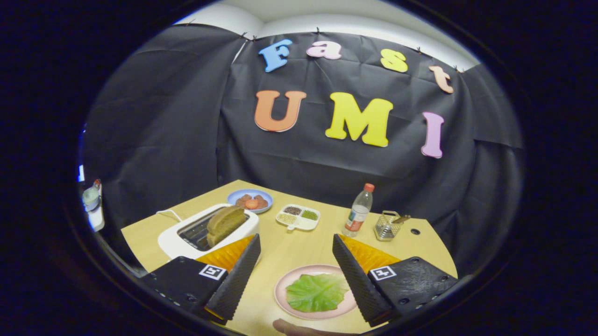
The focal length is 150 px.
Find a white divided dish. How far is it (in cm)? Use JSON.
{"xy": [297, 225], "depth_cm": 51.1}
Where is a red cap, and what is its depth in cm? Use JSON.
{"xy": [369, 187], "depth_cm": 44.2}
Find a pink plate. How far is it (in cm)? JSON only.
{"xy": [288, 279], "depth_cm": 25.9}
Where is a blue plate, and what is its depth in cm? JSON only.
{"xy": [240, 193], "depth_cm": 66.3}
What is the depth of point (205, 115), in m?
0.75
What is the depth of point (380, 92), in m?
0.68
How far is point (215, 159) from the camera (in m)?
0.92
